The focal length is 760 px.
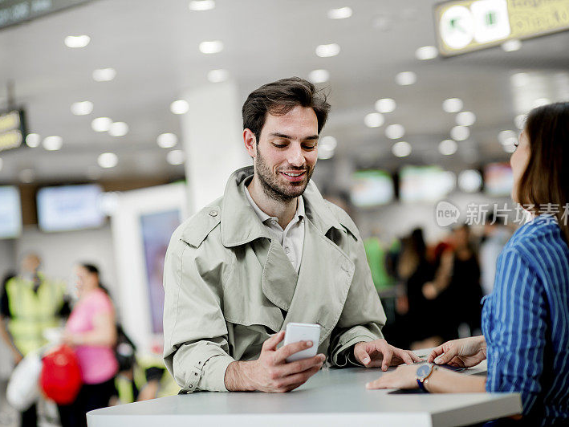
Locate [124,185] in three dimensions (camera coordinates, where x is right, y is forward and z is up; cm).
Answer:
(-347, 1656, 60)

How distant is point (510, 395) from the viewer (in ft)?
4.64

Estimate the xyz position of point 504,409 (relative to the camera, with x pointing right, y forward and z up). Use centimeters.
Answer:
(41, 140, -36)

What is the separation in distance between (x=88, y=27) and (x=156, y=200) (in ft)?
5.64

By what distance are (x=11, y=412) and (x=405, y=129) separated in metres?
7.71

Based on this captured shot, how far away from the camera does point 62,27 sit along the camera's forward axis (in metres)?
5.79

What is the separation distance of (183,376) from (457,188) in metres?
16.7

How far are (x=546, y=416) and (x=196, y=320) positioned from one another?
87 cm

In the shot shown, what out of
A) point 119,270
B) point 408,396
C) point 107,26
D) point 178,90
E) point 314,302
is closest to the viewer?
point 408,396

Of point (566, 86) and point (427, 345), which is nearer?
point (427, 345)

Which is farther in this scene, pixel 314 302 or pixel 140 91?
pixel 140 91

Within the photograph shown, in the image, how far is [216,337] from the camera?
199 centimetres

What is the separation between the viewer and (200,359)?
6.22 ft

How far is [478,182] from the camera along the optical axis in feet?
59.2

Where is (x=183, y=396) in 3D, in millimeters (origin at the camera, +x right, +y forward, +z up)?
(-258, 1941, -467)

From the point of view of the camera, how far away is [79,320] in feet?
18.9

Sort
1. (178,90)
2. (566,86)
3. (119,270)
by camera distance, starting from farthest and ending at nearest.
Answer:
(566,86)
(178,90)
(119,270)

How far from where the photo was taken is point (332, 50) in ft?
23.8

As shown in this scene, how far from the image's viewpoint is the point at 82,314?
5787mm

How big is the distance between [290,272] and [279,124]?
409mm

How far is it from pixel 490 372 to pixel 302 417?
0.42m

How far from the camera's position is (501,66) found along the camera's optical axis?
340 inches
